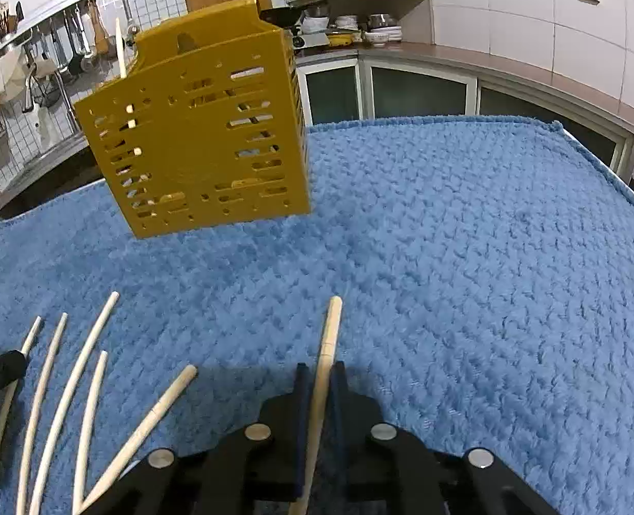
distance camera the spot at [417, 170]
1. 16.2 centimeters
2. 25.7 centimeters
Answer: 2
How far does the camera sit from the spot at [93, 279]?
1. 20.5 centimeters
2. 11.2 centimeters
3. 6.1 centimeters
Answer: 1
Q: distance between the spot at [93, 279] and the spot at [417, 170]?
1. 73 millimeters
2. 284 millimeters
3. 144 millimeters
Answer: 2
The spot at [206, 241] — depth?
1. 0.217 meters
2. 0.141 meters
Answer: 1
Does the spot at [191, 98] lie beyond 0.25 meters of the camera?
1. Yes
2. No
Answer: 2
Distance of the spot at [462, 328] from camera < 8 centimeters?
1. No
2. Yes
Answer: 1
